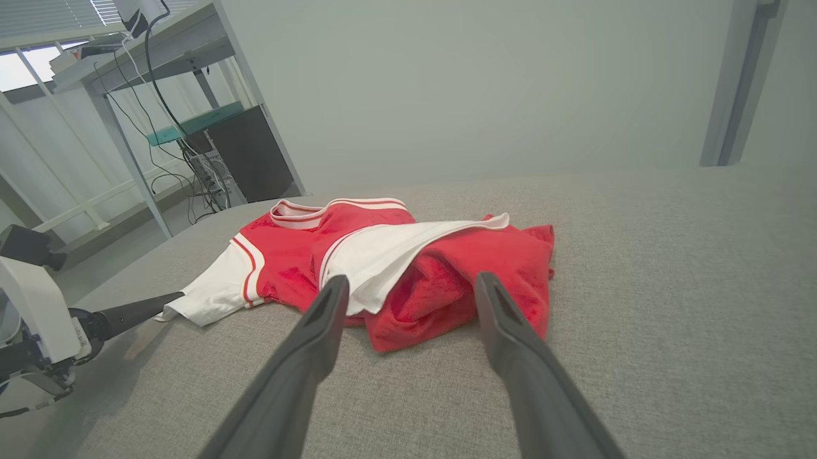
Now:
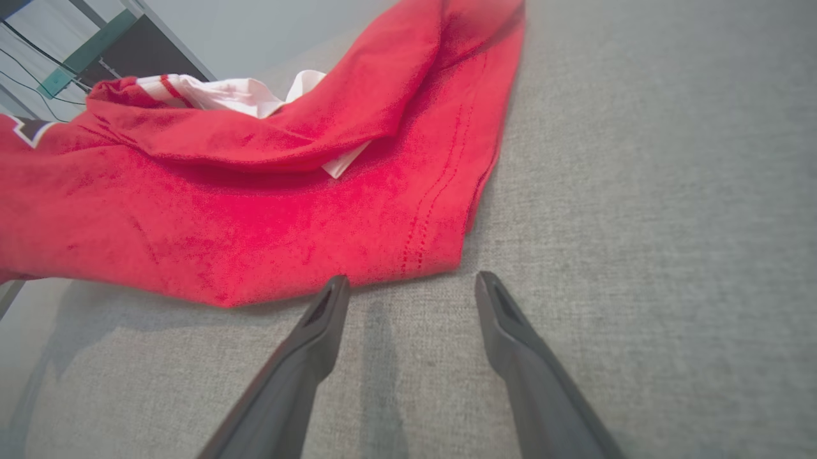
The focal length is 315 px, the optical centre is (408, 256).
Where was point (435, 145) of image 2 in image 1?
hidden
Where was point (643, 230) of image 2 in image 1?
[576, 358]
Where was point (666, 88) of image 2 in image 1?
[601, 291]
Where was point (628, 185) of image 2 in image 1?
[573, 335]
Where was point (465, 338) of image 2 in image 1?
[478, 393]
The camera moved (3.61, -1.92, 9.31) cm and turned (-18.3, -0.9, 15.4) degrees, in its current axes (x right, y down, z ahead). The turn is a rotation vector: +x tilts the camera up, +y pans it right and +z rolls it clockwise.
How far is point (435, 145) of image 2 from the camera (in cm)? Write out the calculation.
In image 1: hidden, so can't triangulate
Depth ≈ 13.7 cm
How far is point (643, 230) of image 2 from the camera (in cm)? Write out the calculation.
In image 1: (576, 358)
Lens distortion: small
Without the rotation = (576, 358) rotated by (18.3, 0.9, -15.4) degrees = (585, 208)
Parallax in x = 585 - 643 = -58 px
Pixels from centre = 585 - 408 = 177 px
Depth = (focal length × move right - pixels from centre × move ahead) / parallax = (315 × 3.61 - 177 × 9.31) / (-58) = (1137.15 - 1647.87) / (-58) = -510.72 / (-58) = 8.8 cm
